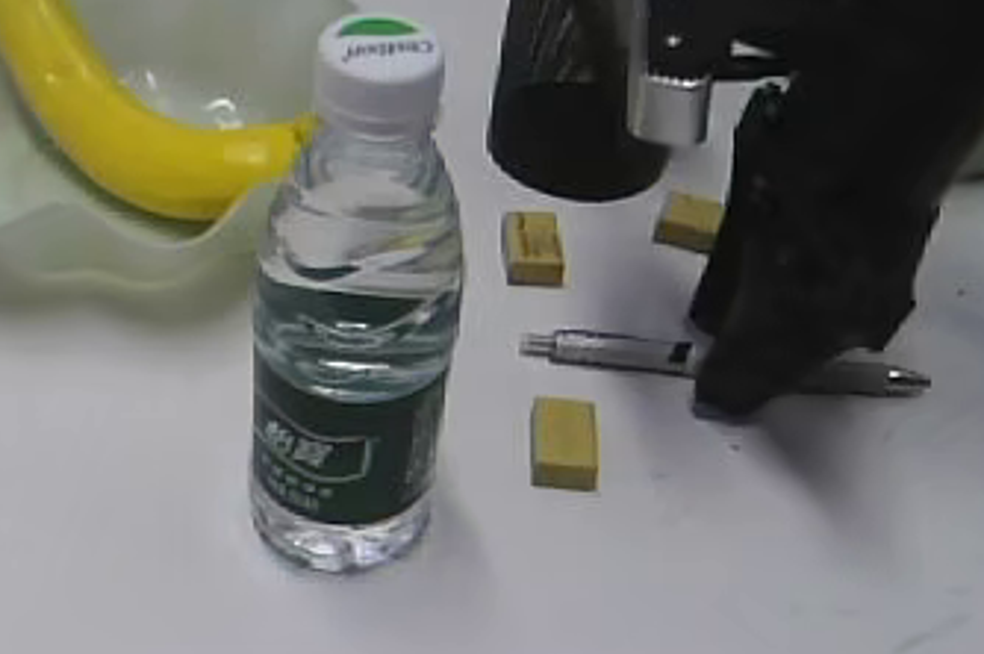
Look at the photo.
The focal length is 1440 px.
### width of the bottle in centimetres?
~5.5 cm

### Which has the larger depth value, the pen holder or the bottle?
the pen holder

